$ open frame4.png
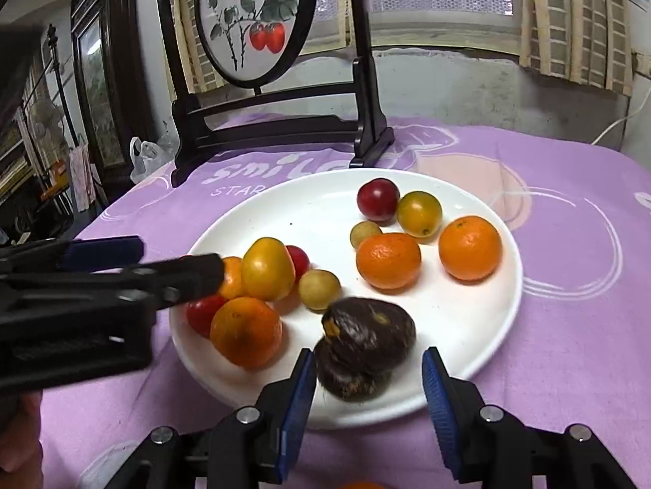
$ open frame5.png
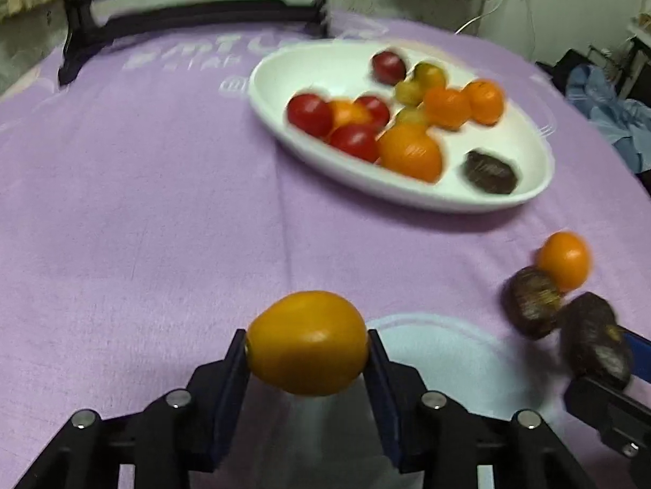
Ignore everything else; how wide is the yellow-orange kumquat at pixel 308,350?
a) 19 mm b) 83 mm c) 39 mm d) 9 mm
c) 39 mm
